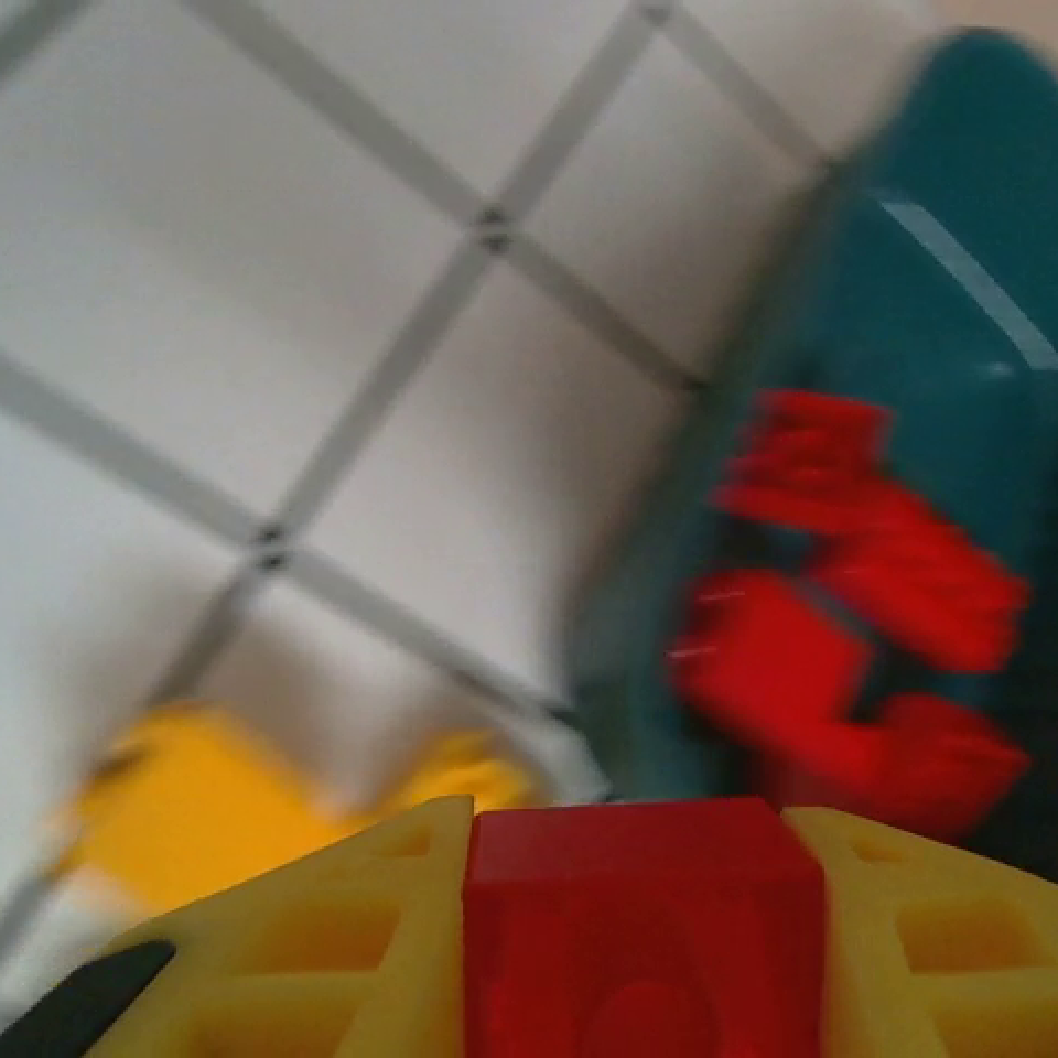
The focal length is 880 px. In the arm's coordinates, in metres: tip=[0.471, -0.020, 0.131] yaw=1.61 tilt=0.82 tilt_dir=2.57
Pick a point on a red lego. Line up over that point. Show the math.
Red lego: at (646, 937)
Where the gripper would land: (632, 851)
Gap right in the picture ≈ -0.012 m
Gap up in the picture ≈ -0.003 m
Picture right, in the arm's axes = (cos(yaw), sin(yaw)) = (cos(1.61), sin(1.61)) = (-0.039, 0.999)
Picture up, in the arm's axes = (-sin(yaw), cos(yaw)) = (-0.999, -0.039)
Move = gap right × picture right + gap up × picture up = -0.012 × (-0.039, 0.999) + (-0.003) × (-0.999, -0.039) = (0.003, -0.012) m
Target = tip + move = (0.471, -0.020) + (0.003, -0.012) = (0.474, -0.032) m
Length of the move = √(0.003² + (-0.012)²) = 0.012 m
Already lined up (within 0.02 m)? 0.012 < 0.02, so yes
